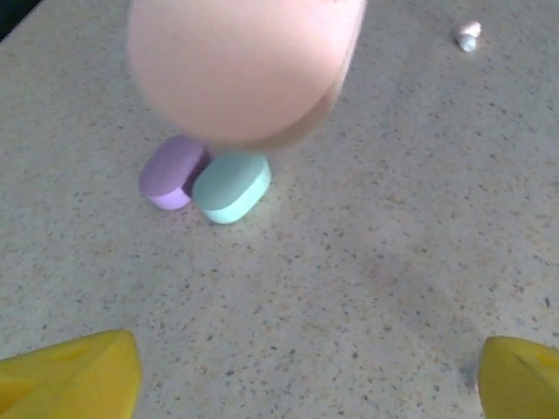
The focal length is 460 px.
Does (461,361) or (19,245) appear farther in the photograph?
(19,245)

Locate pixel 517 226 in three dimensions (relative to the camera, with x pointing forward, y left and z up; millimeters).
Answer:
(271, -144, -10)

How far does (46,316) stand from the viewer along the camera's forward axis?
330mm

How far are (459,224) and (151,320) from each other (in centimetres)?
20.8

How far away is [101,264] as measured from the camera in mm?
340

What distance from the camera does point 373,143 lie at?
13.04 inches

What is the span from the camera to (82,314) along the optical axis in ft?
1.06

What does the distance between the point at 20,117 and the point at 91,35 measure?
120mm

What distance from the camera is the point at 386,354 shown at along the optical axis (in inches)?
10.06

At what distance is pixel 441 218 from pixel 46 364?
25.3 centimetres

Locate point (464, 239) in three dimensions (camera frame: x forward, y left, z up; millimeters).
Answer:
(276, -113, -18)

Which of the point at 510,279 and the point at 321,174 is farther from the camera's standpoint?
the point at 321,174

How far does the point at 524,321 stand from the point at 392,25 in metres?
0.27

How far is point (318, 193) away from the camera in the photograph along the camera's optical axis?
32.2cm

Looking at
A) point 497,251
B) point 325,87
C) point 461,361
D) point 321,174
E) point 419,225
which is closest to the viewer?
point 325,87

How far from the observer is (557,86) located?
313mm

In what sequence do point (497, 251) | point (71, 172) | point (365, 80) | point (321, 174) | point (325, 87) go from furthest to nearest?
1. point (71, 172)
2. point (365, 80)
3. point (321, 174)
4. point (497, 251)
5. point (325, 87)

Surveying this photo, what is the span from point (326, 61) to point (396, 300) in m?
0.22

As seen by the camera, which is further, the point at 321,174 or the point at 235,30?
the point at 321,174

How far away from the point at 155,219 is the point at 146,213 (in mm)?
11

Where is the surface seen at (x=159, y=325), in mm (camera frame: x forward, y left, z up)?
(302, 77, -75)

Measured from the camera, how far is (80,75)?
1.544 feet

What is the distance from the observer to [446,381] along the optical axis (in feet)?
0.79
